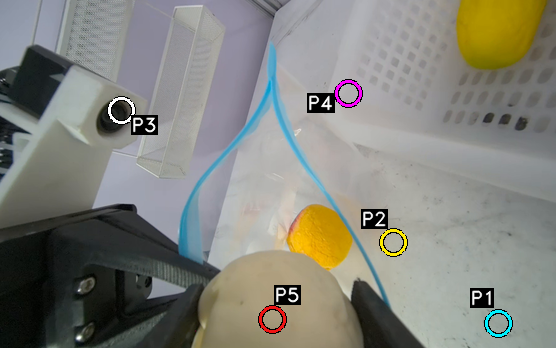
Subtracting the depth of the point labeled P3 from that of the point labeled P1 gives 0.03 m.
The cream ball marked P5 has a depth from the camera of 0.07 m.
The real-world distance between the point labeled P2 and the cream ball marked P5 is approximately 0.19 m.
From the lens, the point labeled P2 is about 0.22 m away.
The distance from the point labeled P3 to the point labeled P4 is 0.16 m.
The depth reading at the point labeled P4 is 0.17 m.
